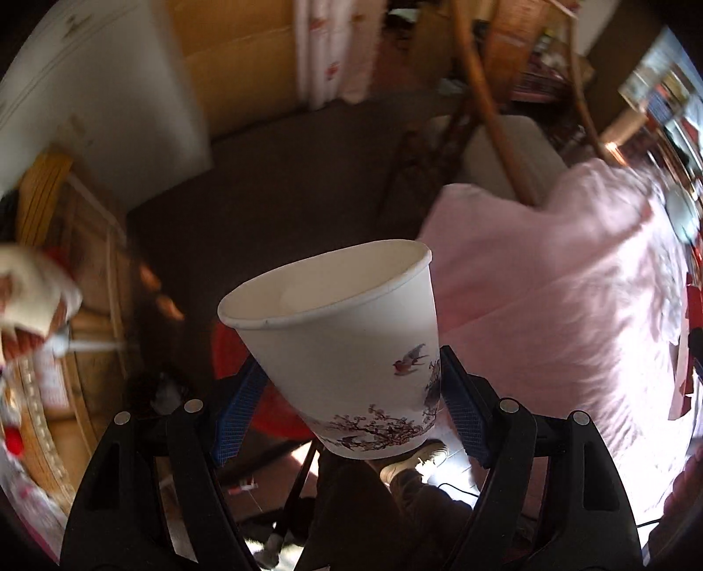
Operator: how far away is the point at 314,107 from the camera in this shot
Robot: about 133.0 centimetres
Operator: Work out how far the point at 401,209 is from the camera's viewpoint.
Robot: about 105.9 centimetres
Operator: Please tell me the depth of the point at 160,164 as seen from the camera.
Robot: about 82.4 centimetres
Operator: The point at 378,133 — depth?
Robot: about 120.8 centimetres
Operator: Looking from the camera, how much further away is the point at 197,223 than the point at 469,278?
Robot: about 70.2 centimetres
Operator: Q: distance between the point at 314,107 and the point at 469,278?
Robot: about 151.8 centimetres
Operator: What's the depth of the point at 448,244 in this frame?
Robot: about 25.6 centimetres
